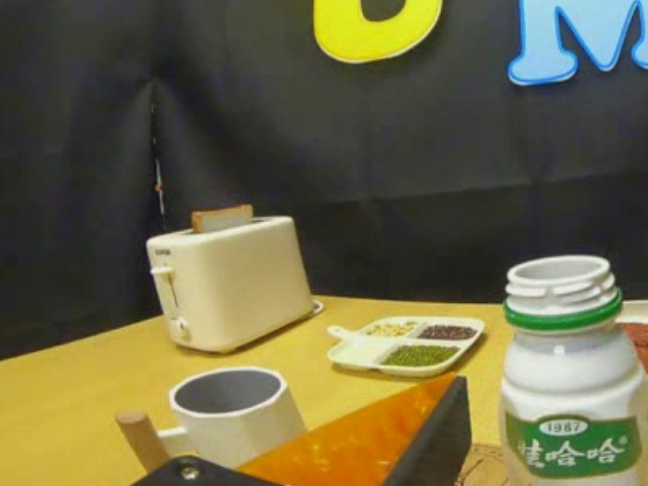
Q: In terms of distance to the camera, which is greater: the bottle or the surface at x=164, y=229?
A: the surface at x=164, y=229
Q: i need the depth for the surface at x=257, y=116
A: 46.6 inches
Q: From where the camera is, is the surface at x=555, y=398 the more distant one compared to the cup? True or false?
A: false
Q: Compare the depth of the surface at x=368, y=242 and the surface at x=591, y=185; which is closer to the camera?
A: the surface at x=591, y=185
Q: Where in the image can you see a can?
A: I can't see the can here.
